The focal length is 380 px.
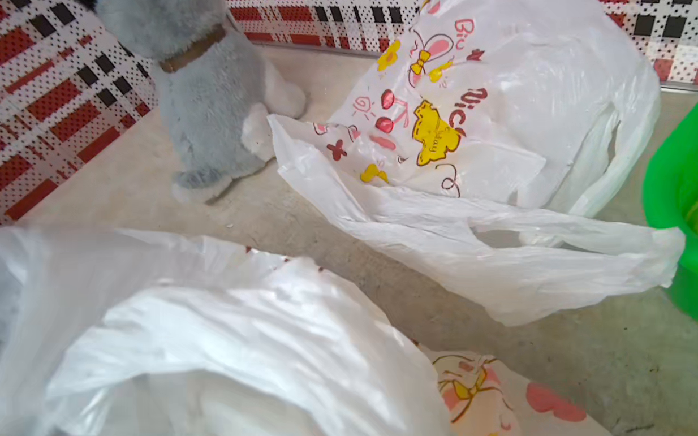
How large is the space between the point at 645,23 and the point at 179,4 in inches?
19.30

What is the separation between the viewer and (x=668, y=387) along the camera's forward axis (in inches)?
8.17

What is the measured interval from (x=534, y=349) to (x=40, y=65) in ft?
2.39

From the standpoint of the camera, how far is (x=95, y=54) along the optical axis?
686 mm

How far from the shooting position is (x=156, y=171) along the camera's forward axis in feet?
1.89

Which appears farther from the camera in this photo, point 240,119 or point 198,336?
point 240,119

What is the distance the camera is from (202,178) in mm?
474

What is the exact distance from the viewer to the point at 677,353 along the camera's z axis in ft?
0.71

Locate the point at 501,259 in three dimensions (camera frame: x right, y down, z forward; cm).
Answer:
(8.8, 2.2, 20.4)

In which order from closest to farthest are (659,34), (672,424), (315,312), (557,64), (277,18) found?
(315,312) → (672,424) → (557,64) → (659,34) → (277,18)

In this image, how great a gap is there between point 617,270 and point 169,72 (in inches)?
18.06

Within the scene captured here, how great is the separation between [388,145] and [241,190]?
0.614 ft

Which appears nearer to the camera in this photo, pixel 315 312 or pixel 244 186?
pixel 315 312

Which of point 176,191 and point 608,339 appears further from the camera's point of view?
point 176,191

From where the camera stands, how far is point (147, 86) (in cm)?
74.6

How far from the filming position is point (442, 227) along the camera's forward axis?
0.804ft

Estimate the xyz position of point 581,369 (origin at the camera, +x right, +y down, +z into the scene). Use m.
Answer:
(0.165, 0.100, 0.234)

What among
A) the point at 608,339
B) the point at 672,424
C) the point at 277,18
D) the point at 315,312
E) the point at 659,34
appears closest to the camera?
the point at 315,312

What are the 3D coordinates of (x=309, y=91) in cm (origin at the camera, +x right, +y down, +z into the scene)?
(-4.9, -16.8, 59.9)

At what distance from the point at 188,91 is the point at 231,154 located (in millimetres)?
68

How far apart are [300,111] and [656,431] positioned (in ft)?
1.67

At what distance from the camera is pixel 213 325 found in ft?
0.30

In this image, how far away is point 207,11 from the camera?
1.466 ft
